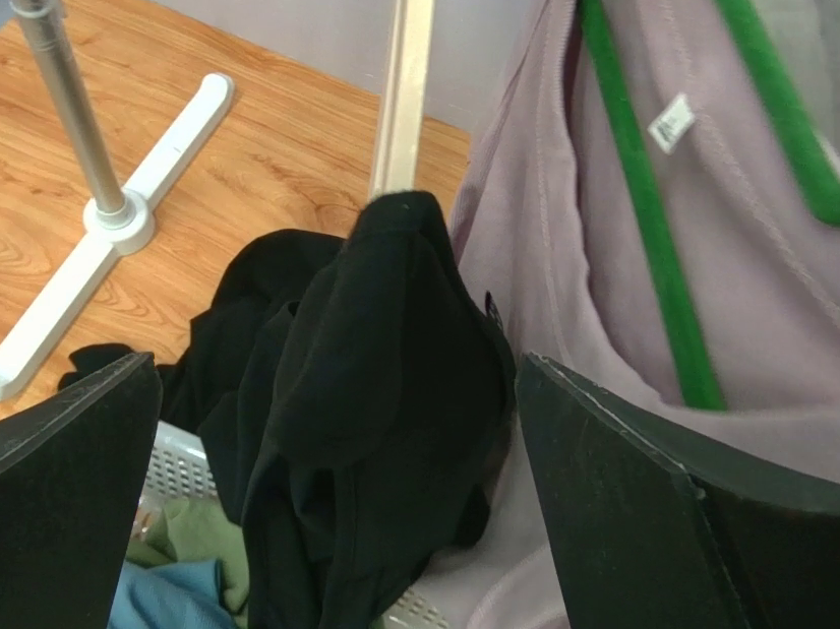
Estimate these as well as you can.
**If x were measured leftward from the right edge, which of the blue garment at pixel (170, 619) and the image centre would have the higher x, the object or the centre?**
The object.

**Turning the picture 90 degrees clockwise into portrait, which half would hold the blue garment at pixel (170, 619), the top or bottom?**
Top.

